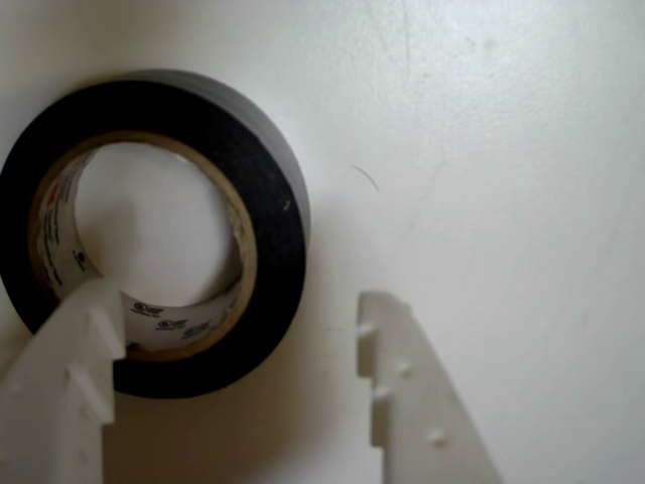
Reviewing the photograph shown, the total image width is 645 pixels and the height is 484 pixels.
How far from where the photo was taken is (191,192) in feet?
0.374

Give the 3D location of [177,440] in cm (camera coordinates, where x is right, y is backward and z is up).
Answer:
(-7.5, -13.4, -10.8)

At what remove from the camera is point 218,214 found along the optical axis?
116 mm

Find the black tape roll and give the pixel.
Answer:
(267, 218)

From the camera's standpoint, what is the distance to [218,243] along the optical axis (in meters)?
0.118

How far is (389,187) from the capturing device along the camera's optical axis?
0.110 m

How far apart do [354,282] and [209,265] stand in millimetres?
71

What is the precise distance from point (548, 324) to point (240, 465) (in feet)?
0.583

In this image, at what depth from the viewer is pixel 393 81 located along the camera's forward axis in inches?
4.01

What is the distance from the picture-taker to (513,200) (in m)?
0.110

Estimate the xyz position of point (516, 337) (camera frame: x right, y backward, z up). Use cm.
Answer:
(9.9, -12.2, -4.7)

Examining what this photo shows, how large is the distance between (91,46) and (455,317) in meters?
0.201

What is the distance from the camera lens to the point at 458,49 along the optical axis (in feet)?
0.324

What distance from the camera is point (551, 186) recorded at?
109 millimetres

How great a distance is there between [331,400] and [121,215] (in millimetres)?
139
